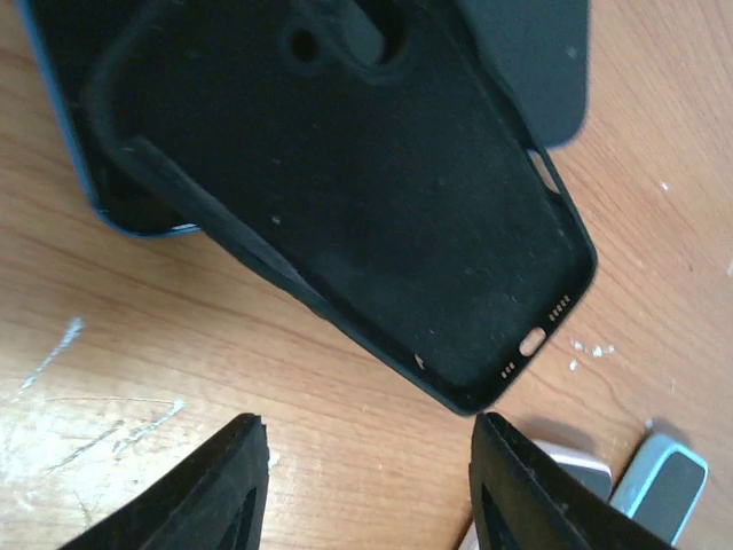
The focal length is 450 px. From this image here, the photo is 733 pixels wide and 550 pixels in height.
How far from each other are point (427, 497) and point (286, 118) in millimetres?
148

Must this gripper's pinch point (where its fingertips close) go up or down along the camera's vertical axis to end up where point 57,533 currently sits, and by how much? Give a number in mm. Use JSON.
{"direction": "down", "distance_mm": 29}

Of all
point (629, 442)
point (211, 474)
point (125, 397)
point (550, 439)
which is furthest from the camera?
point (629, 442)

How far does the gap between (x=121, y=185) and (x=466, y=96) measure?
87 millimetres

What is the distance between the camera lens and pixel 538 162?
140 millimetres

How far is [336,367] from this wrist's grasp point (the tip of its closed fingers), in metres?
0.044

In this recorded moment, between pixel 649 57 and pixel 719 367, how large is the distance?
0.669 ft

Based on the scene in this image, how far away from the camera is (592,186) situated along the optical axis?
0.571 feet

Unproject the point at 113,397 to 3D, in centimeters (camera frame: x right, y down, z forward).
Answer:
(-6.1, 3.0, 10.9)

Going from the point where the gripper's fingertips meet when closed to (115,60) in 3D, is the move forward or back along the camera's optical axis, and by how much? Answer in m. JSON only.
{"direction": "back", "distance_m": 0.019}

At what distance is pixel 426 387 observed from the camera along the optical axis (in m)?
0.146

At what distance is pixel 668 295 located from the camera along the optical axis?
222 millimetres

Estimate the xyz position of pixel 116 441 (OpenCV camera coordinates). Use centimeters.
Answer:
(-6.2, 4.2, 11.2)

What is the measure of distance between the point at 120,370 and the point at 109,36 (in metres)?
0.074

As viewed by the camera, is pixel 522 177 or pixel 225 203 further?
pixel 522 177

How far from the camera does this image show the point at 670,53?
17.7 cm

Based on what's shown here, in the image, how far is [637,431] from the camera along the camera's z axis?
0.242 metres

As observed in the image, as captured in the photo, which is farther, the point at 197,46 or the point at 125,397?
the point at 125,397

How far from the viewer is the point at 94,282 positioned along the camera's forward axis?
0.101 meters

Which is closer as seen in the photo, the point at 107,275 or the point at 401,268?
the point at 107,275

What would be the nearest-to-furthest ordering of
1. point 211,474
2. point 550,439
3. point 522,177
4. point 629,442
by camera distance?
point 211,474
point 522,177
point 550,439
point 629,442

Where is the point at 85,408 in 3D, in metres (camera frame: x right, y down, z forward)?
(-0.066, 0.032, 0.106)

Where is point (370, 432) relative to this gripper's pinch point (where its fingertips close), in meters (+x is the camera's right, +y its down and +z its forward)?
(0.001, 0.018, 0.056)

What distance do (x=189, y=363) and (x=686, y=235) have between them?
23.1 centimetres

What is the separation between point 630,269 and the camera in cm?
20.1

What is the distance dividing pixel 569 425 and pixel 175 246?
0.190 m

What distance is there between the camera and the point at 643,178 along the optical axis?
0.618 feet
